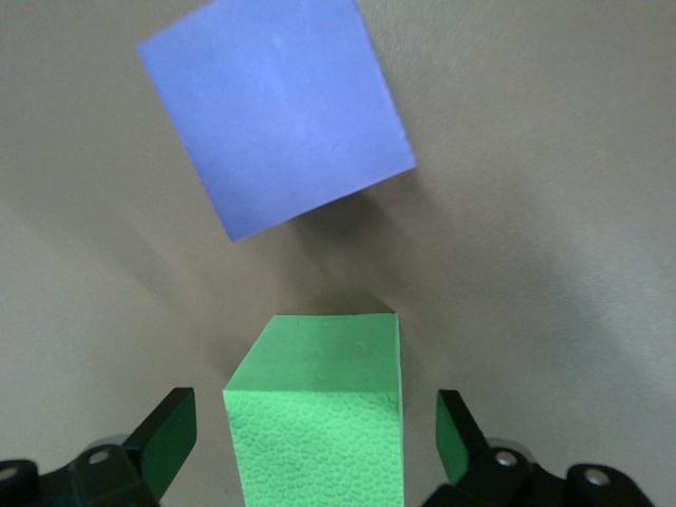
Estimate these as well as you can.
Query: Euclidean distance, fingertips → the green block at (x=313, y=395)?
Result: 3.4 cm
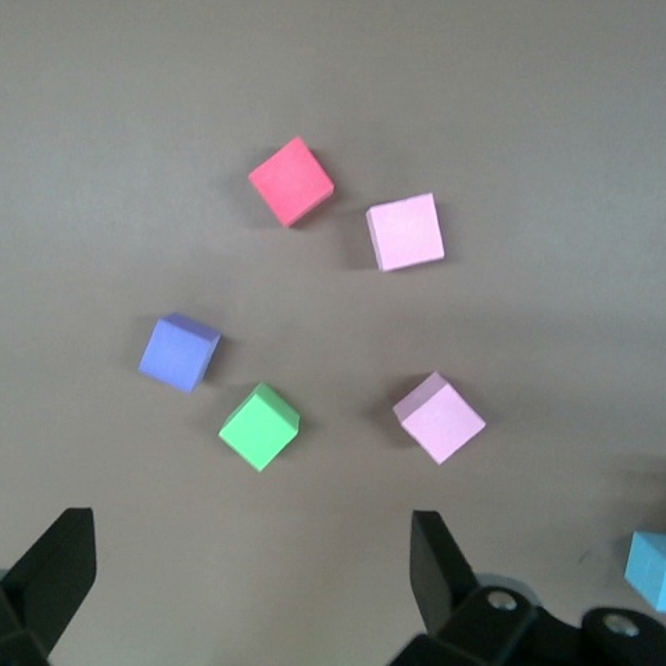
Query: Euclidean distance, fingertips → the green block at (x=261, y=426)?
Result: 39.8 cm
